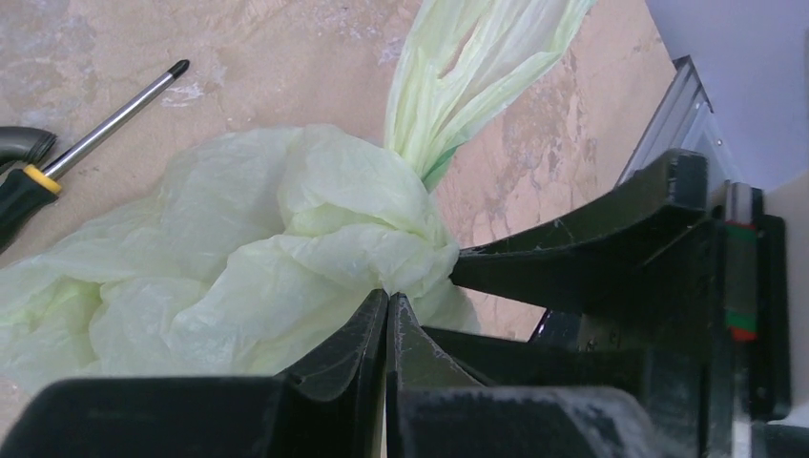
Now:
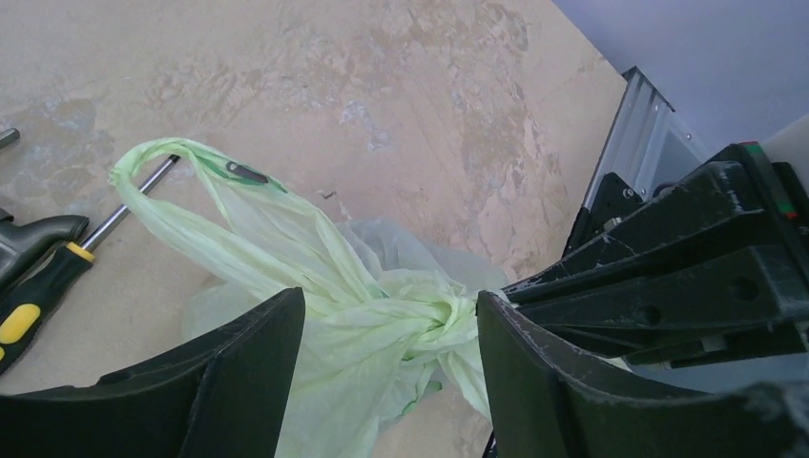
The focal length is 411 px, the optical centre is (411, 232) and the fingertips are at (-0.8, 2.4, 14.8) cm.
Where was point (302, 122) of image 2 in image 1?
[336, 54]
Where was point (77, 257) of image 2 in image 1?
[38, 186]
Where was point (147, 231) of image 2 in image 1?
[132, 163]
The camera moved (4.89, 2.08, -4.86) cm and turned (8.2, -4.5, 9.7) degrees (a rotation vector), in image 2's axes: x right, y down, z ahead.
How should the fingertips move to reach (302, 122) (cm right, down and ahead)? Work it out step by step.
Same point in image 1: (336, 54)
Lens distortion: small
Without the rotation = (336, 54) rotated by (-8.2, 4.5, -9.7) degrees = (349, 133)
Shift in x = 349 - 302 = 47 px
Pixels from centre = 349 - 411 = -62 px
Depth = (focal length * move right - pixels from centre * move ahead) / shift = (411 * 4.89 - (-62) * (-4.86)) / 47 = (2009.79 - 301.32) / 47 = 1708.47 / 47 = 36.4 cm
Right of the camera = (x - centre x) * depth / focal length = (302 - 411) * 36.4 / 411 = -9.7 cm
Down from the camera = (y - centre y) * depth / focal length = (122 - 232) * 36.4 / 411 = -9.7 cm
Offset = (right, down, depth) - fingertips = (-9.7, -9.7, 36.4) - (-0.8, 2.4, 14.8) = (-8.9, -12.1, 21.6) cm
Would closing now pinch that exact spot? no
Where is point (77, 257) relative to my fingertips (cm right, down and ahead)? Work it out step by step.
Same point in image 1: (38, 186)
Lens distortion: small
Without the rotation = (38, 186) rotated by (-8.2, 4.5, -9.7) degrees = (94, 303)
Shift in y = 303 - 257 = 46 px
Pixels from centre = 303 - 232 = 71 px
Depth = (focal length * move down - pixels from centre * move ahead) / shift = (411 * 2.08 - 71 * (-4.86)) / 46 = (854.88 - (-345.06)) / 46 = 1199.94 / 46 = 26.1 cm
Right of the camera ≈ -21.5 cm
Down from the camera ≈ 1.6 cm
Offset = (right, down, depth) - fingertips = (-21.5, 1.6, 26.1) - (-0.8, 2.4, 14.8) = (-20.7, -0.8, 11.3) cm
Would closing now pinch that exact spot? no
